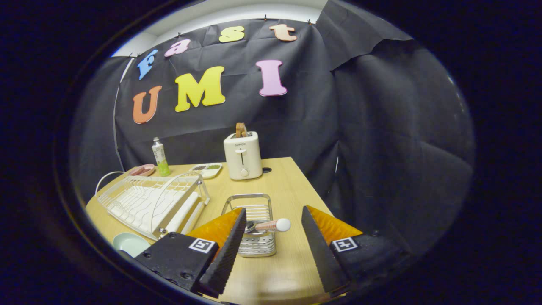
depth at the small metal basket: 141mm.
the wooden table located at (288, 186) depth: 418mm.
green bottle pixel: (160, 157)
